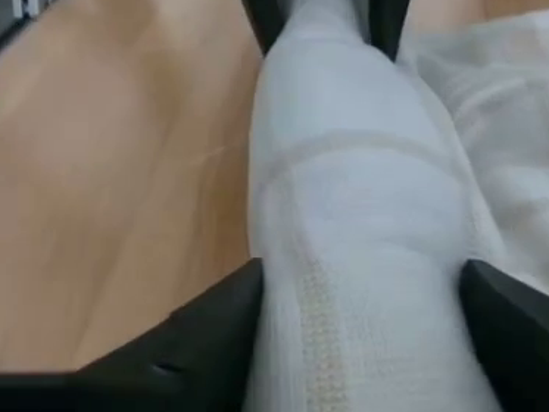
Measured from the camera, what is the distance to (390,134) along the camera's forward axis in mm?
116

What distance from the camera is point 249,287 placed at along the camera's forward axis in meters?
0.09

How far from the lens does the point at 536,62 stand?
0.16m

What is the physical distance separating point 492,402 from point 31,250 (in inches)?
5.38

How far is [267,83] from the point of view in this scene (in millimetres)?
138

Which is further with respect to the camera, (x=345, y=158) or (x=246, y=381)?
(x=345, y=158)

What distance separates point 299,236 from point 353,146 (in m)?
0.03

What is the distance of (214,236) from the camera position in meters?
0.15

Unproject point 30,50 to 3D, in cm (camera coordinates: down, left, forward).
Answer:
(-8.1, 12.6, 25.9)

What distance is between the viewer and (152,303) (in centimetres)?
13.3

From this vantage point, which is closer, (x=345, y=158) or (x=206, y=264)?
(x=345, y=158)

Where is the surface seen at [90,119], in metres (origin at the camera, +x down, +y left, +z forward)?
(-0.035, 0.074, 0.202)

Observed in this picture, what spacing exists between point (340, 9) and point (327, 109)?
5.5 cm

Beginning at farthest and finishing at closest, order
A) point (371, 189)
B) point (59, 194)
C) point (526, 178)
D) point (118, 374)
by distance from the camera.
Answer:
point (59, 194), point (526, 178), point (371, 189), point (118, 374)

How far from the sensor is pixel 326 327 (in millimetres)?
83

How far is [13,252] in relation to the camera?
15.6cm

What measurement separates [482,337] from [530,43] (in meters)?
0.13

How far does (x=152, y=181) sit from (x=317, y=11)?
80mm

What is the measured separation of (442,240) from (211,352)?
2.26 inches

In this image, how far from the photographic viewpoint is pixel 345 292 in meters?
0.09

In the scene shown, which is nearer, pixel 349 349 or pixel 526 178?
pixel 349 349

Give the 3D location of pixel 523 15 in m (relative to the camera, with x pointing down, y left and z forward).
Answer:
(-0.080, -0.104, 0.187)

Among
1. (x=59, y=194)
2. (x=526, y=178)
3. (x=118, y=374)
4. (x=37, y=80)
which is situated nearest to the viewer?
(x=118, y=374)
